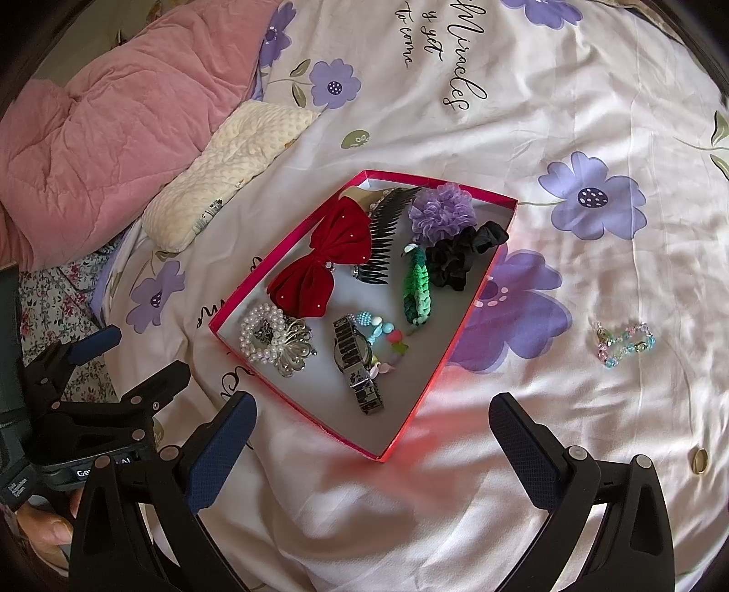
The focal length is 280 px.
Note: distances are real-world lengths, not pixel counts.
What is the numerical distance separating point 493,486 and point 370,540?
0.268 feet

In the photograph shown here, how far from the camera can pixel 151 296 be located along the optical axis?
359 millimetres

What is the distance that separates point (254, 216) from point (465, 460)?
41.7cm

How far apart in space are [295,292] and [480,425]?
197 mm

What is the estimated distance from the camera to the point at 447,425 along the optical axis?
17.7cm

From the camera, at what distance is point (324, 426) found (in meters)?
0.174

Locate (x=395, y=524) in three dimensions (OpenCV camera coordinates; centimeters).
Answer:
(1.4, 12.3, 12.7)

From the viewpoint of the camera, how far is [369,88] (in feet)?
1.448

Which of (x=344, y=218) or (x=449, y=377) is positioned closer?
(x=449, y=377)

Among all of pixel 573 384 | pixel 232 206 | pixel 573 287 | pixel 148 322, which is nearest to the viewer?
pixel 573 384

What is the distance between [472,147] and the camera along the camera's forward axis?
0.334 metres

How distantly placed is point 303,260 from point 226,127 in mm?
550

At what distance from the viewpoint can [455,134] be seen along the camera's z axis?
34.4 cm

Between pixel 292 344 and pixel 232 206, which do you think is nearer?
pixel 292 344

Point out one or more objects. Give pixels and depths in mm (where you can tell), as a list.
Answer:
- pastel bead bracelet (624, 342)
- pearl bracelet (260, 333)
- silver crown brooch (296, 351): 234 mm
- watch (356, 360): 204 mm
- green woven band (417, 287)
- cream dotted pillow (228, 169): 446 mm

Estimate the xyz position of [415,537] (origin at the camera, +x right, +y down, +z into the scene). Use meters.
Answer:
(0.025, 0.127, 0.117)

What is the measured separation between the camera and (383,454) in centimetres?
15.2

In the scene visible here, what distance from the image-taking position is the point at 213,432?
7.6 centimetres
